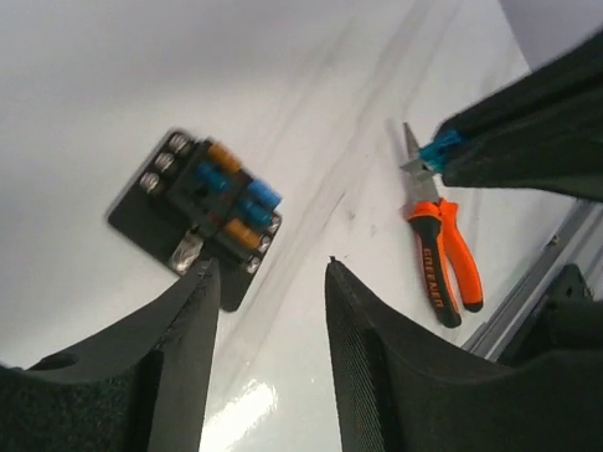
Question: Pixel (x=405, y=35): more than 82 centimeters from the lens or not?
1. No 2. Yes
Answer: 1.

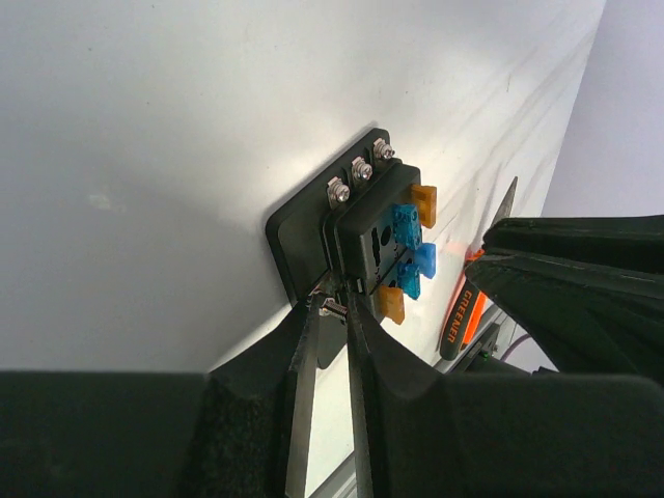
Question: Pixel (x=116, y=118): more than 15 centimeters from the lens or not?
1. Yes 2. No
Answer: 2.

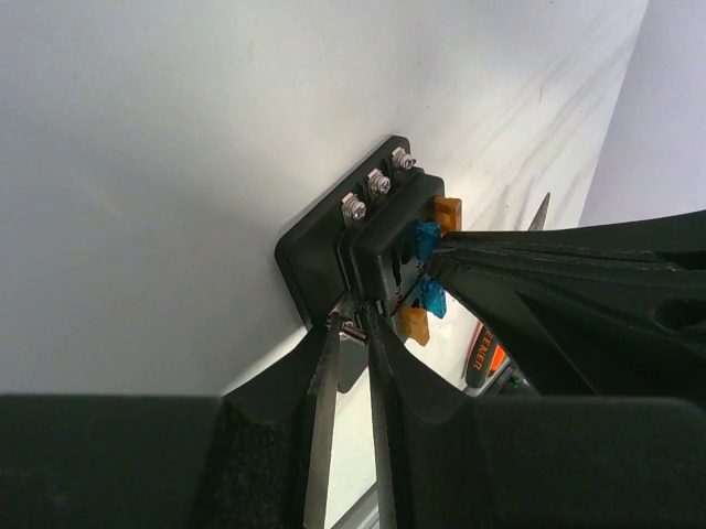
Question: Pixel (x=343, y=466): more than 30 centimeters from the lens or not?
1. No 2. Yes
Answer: 1.

